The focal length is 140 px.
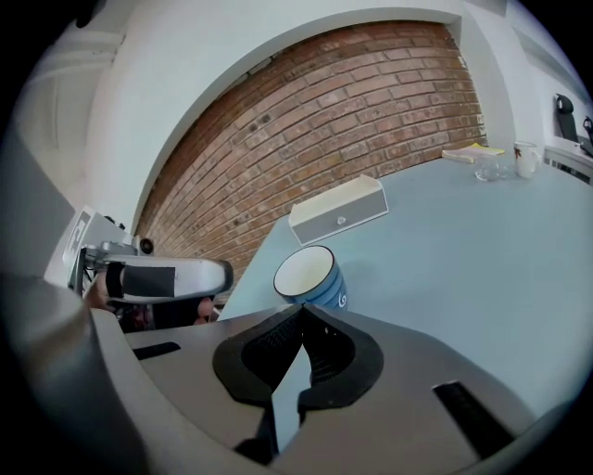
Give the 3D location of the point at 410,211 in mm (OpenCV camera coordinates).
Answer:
(246, -55, 274)

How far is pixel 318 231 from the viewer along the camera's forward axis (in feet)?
1.141

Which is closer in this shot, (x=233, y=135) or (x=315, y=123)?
(x=315, y=123)

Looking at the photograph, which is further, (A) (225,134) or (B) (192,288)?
(A) (225,134)

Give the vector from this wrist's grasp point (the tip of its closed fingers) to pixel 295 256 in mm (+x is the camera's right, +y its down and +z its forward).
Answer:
(-4, -26, 77)

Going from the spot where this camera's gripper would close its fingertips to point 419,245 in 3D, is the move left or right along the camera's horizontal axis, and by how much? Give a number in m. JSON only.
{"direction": "right", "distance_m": 0.205}

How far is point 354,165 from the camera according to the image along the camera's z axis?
540mm

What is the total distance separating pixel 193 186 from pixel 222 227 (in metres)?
0.321

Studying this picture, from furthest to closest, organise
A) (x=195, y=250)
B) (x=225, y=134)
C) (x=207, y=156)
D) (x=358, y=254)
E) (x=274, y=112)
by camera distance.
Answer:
(x=195, y=250) → (x=207, y=156) → (x=225, y=134) → (x=274, y=112) → (x=358, y=254)

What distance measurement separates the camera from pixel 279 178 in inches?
24.38

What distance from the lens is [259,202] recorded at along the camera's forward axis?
0.698 meters

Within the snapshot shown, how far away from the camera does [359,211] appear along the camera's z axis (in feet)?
1.029

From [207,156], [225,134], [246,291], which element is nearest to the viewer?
[246,291]

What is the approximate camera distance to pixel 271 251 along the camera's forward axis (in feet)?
1.444

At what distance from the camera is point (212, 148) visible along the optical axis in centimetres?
57.2

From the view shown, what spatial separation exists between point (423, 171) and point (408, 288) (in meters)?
0.504

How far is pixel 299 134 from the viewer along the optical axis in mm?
506

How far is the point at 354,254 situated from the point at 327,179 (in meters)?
0.437

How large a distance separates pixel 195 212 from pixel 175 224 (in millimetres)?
319

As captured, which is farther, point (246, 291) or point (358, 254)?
point (246, 291)

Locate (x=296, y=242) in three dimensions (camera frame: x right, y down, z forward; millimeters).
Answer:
(-18, 19, 412)

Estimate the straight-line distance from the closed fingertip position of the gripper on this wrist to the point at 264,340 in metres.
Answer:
0.049

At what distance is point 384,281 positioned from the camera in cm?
18.6

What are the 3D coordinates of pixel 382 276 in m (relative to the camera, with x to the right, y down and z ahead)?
(0.122, 0.061, 0.194)

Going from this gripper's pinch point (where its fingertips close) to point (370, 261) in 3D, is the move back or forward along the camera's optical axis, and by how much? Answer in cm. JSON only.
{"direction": "forward", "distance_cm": 12.3}

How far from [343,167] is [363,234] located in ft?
1.270

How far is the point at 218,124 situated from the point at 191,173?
338 mm
